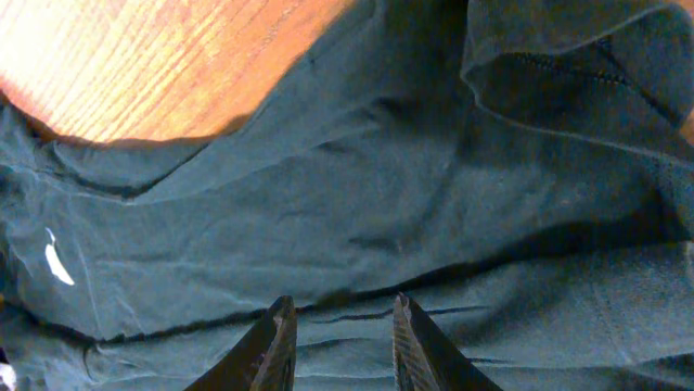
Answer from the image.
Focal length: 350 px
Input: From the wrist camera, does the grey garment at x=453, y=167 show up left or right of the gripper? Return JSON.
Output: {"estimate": "right"}
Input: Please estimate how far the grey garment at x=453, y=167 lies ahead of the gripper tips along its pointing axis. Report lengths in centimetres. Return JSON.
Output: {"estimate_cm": 6.6}
